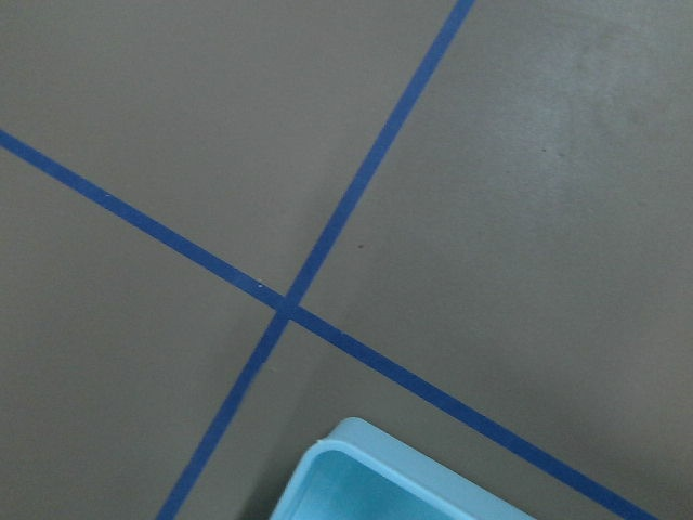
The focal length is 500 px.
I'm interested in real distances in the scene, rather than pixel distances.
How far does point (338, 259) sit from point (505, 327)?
0.113 metres

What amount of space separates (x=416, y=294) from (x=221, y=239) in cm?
13.2

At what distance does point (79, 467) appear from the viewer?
1.061 ft

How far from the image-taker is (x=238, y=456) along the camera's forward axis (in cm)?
31.6

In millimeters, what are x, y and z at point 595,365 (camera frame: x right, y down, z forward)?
(151, 66, 304)

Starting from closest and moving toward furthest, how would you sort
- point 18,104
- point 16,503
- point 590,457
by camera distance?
point 590,457 → point 16,503 → point 18,104

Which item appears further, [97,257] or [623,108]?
[97,257]

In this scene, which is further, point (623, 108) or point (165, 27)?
point (165, 27)

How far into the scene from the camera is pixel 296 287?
0.322 meters

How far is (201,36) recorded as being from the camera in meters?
0.346

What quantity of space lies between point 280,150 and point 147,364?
16.6 cm

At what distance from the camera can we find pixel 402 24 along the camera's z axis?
0.331 meters

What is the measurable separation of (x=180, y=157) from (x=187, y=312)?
105 mm

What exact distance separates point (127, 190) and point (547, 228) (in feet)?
0.913

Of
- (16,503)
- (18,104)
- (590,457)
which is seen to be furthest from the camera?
(18,104)

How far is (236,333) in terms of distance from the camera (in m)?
0.324

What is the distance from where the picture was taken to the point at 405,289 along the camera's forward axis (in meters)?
0.318

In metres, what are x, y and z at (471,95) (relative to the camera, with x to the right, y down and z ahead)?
(0.081, -0.105, 0.324)

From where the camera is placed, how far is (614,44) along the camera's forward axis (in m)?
0.320

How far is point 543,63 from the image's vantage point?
12.67 inches

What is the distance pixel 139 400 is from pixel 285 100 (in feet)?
0.720

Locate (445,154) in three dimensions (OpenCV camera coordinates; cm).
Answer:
(6.4, -6.7, 32.3)

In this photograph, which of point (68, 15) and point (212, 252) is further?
point (68, 15)
